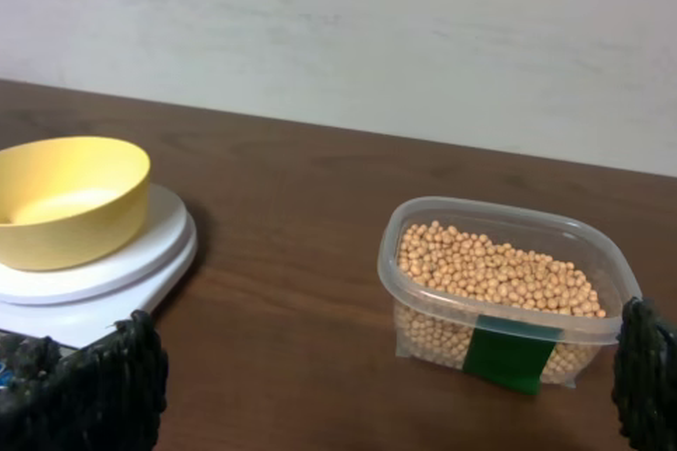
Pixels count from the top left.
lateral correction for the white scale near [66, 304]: Left
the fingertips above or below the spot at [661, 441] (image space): Above
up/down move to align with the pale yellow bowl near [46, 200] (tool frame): Down by 7.2 cm
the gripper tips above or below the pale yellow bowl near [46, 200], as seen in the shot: Below
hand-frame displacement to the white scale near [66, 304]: Left by 19.9 cm, down by 10.9 cm and forward by 15.7 cm
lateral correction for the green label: Right
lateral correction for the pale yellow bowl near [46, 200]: Left
